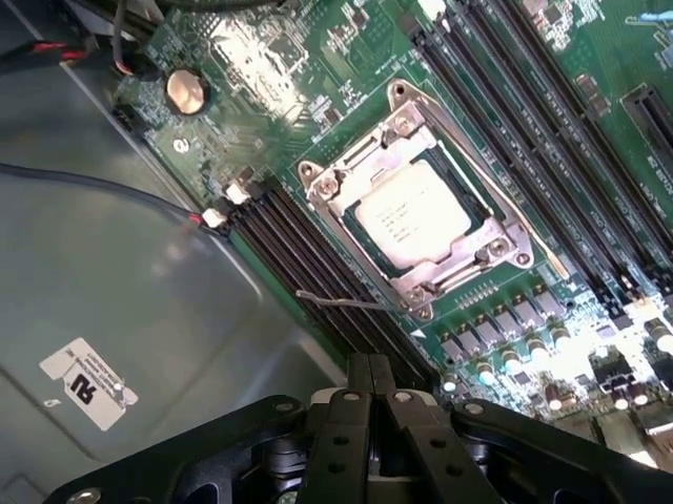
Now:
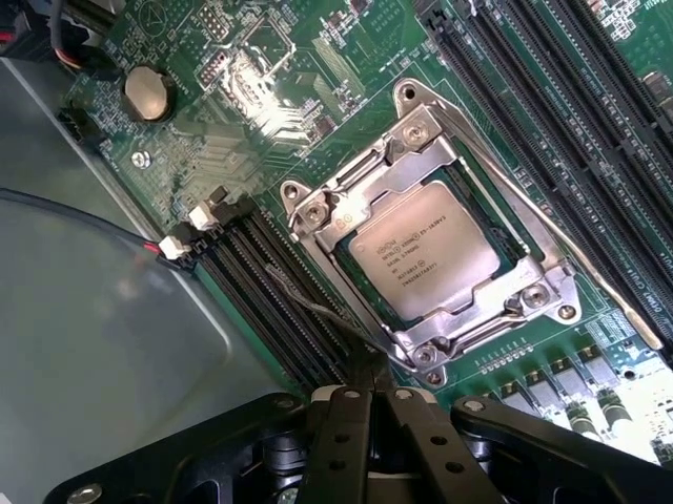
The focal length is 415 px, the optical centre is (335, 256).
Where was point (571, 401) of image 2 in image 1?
[527, 327]
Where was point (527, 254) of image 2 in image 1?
[491, 215]
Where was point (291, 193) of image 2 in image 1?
[307, 171]
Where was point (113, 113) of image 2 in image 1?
[155, 107]
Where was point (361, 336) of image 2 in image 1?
[365, 284]
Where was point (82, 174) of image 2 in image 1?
[133, 159]
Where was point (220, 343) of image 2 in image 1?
[252, 295]
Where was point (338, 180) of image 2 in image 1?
[344, 160]
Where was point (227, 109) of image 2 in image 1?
[253, 104]
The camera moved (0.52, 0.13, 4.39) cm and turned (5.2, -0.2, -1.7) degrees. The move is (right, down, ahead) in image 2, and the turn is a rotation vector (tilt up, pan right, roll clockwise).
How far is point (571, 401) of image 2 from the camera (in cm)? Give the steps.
Match in image 1: (527, 327)
Lens distortion: small
Without the rotation = (527, 327) rotated by (-5.2, 0.2, 1.7) degrees = (530, 373)
Shift in x = 530 − 571 = -41 px
Pixels from centre = 530 − 335 = 195 px
Depth = (focal length × move right − pixels from centre × move ahead) / shift = (415 × 0.52 − 195 × 4.39) / (-41) = (215.8 − 856.05) / (-41) = -640.25 / (-41) = 15.6 cm
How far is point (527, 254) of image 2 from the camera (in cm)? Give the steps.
Match in image 1: (491, 215)
Lens distortion: small
Without the rotation = (491, 215) rotated by (-5.2, 0.2, 1.7) degrees = (493, 257)
Shift in x = 493 − 527 = -34 px
Pixels from centre = 493 − 335 = 158 px
Depth = (focal length × move right − pixels from centre × move ahead) / shift = (415 × 0.52 − 158 × 4.39) / (-34) = (215.8 − 693.62) / (-34) = -477.82 / (-34) = 14.1 cm
